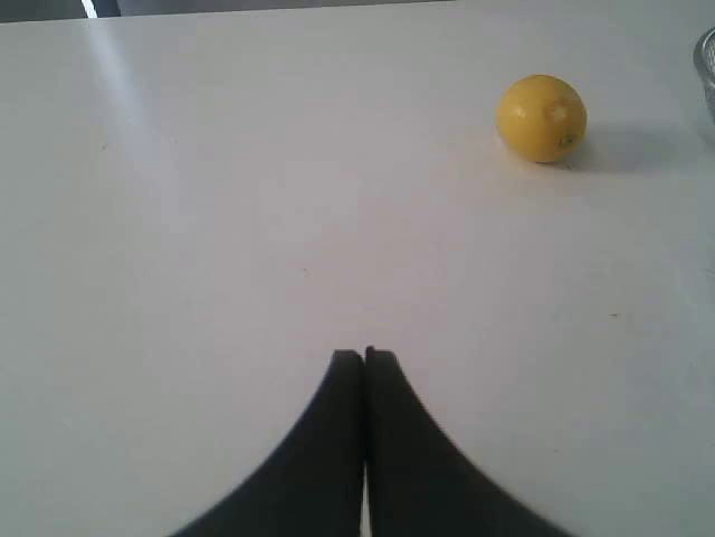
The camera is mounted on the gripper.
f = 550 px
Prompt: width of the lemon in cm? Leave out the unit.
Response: 6.4

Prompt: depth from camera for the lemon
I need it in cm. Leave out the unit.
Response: 37.3

